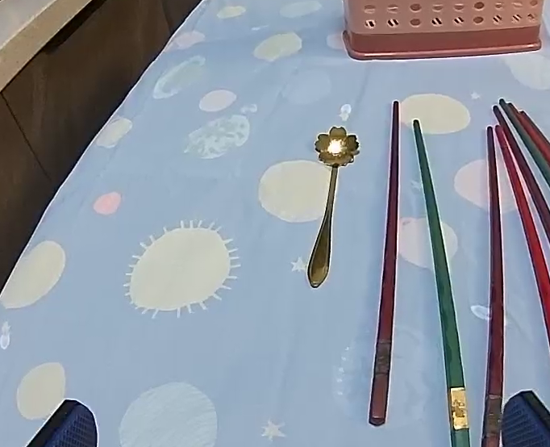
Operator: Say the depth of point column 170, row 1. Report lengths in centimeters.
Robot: 92.5
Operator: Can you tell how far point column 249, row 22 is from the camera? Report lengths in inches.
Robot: 19.7
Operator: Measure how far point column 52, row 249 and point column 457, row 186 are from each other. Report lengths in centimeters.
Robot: 26.4
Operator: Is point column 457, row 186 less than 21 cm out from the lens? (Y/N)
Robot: N
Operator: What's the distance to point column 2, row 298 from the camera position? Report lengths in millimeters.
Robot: 289
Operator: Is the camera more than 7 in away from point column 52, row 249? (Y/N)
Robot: Y
